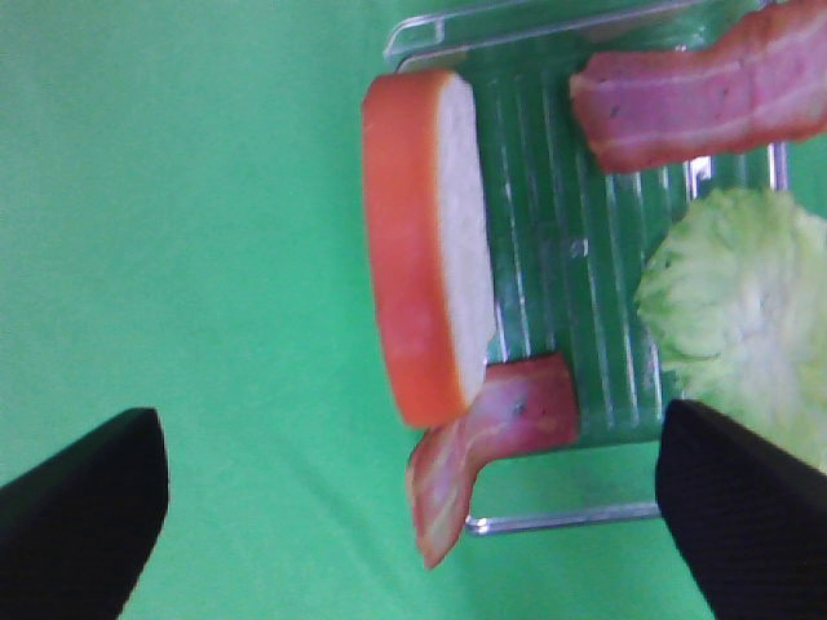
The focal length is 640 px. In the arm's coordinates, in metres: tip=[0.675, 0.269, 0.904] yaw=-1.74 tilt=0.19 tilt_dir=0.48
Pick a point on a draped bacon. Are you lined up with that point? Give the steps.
Draped bacon: at (499, 420)
Where the gripper would land: (448, 271)
Offset right in the picture: about 0.026 m
Offset up in the picture: about -0.068 m
Picture right, in the arm's axes = (cos(yaw), sin(yaw)) = (cos(-1.74), sin(-1.74)) = (-0.168, -0.986)
Picture up, in the arm's axes = (-sin(yaw), cos(yaw)) = (0.986, -0.168)
Move = offset right * picture right + offset up * picture up = 0.026 * (-0.168, -0.986) + (-0.068) * (0.986, -0.168) = (-0.071, -0.014) m
New position = tip + move = (0.675, 0.269) + (-0.071, -0.014) = (0.604, 0.255) m
Distance to move = sqrt((-0.071)^2 + (-0.014)^2) = 0.072 m
Lined up (within 0.02 m)? 0.072 >= 0.02, so no
